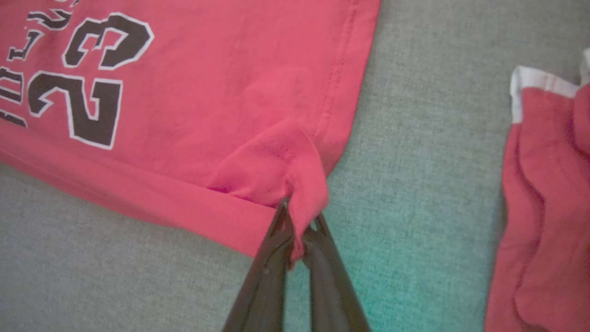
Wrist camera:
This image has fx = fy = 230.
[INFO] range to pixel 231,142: 12 centimetres
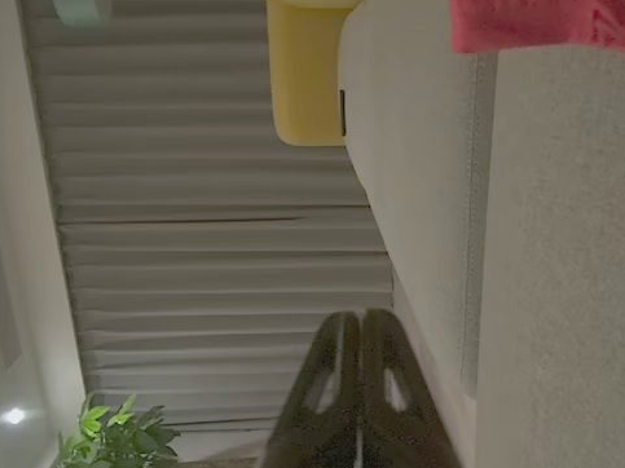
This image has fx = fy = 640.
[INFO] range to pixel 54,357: 415 centimetres
